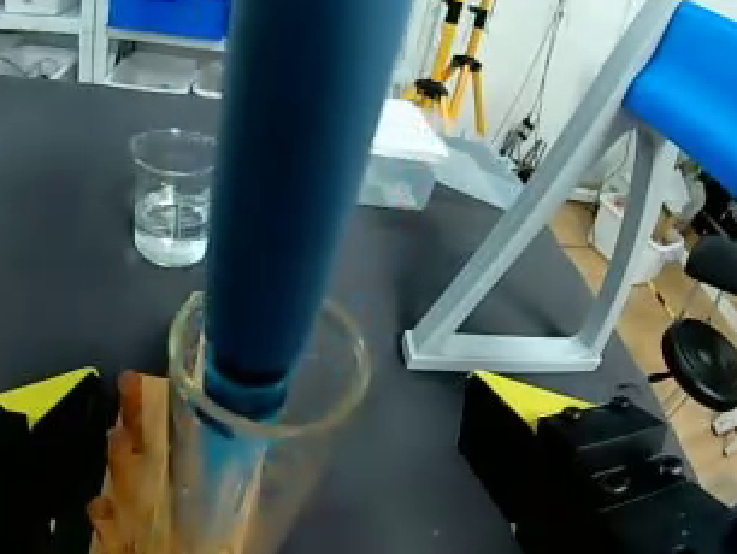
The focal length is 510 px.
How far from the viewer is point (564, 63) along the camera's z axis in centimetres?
233.2

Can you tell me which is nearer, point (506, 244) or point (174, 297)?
point (506, 244)

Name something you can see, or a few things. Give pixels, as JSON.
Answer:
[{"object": "clear test tube", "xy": [242, 480]}, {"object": "beaker", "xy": [174, 198]}]

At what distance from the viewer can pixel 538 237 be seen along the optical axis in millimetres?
522

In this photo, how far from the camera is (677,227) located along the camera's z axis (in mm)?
2566

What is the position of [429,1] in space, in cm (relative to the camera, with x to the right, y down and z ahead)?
(23.9, -92.7, 155.1)

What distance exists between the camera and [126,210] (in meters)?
0.380

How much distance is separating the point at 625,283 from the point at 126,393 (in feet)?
1.014

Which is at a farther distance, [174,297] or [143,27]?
[143,27]

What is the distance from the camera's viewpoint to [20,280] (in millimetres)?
289

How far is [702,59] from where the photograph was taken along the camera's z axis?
0.185 meters

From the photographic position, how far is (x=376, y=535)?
0.240 metres

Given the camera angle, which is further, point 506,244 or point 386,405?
point 386,405

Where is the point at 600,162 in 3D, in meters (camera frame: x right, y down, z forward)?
(1.339, -0.593, 2.625)

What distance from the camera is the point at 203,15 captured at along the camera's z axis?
1411 millimetres

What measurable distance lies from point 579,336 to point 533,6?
2260 mm

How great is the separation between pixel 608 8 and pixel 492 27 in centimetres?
70.6

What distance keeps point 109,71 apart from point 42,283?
1663 millimetres
